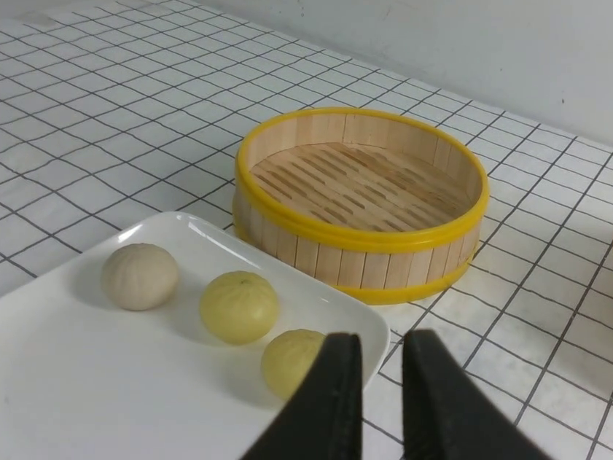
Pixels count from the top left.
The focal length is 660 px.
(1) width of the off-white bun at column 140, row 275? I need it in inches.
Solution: 2.1 inches
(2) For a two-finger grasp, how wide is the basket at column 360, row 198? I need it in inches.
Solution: 8.7 inches
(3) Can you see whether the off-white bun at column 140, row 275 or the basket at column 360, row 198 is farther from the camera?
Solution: the basket
